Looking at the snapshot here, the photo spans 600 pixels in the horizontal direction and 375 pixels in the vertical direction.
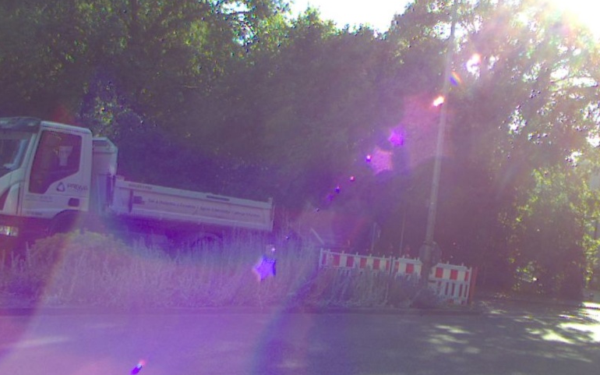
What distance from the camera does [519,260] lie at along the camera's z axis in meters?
32.3

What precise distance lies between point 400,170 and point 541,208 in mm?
7109

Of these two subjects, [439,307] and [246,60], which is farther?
[246,60]

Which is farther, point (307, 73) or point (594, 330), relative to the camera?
point (307, 73)

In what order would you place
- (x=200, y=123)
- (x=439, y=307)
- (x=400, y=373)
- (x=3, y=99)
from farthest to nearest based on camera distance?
1. (x=200, y=123)
2. (x=3, y=99)
3. (x=439, y=307)
4. (x=400, y=373)

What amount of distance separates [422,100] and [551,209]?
25.8 ft

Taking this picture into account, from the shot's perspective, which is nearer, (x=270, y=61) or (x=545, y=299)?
(x=270, y=61)

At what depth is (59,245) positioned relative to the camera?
38.2ft

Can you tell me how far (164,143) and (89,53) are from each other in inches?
142

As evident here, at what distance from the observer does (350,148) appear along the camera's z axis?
2478 cm

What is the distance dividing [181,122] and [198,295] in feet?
73.3

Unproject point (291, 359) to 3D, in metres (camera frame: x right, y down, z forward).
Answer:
(-0.09, 1.95, 8.99)

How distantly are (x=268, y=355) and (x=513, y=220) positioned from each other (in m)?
22.6

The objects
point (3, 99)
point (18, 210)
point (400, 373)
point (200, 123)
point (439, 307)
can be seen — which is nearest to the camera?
point (400, 373)

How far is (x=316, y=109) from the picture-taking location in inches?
1000

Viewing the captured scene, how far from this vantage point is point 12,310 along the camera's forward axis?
370 inches

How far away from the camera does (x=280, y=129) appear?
2550 centimetres

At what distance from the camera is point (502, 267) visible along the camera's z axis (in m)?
31.3

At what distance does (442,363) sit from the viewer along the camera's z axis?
34.4 ft

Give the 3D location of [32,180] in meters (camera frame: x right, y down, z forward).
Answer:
(-4.76, -0.11, 13.70)

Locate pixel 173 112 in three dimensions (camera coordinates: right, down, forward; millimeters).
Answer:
(-5226, -2939, 31955)

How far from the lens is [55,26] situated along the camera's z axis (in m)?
24.7

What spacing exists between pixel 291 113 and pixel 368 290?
32.4ft
